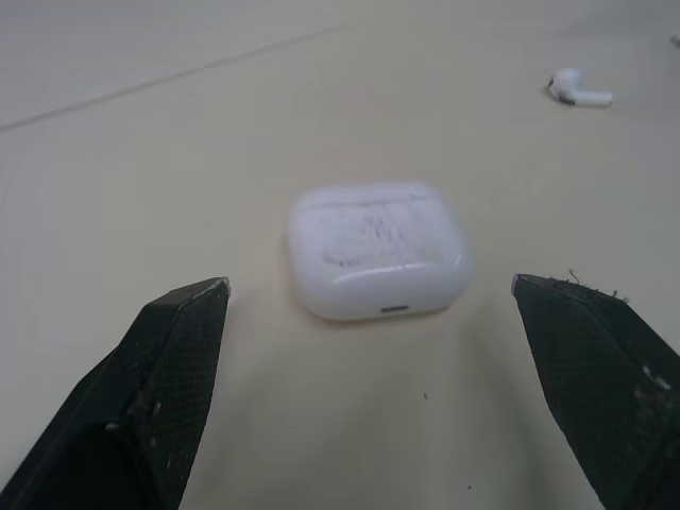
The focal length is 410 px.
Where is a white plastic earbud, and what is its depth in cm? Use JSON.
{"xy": [565, 82], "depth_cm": 20.5}
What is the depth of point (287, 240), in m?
0.132
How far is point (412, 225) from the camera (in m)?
0.116
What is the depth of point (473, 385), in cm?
10.4
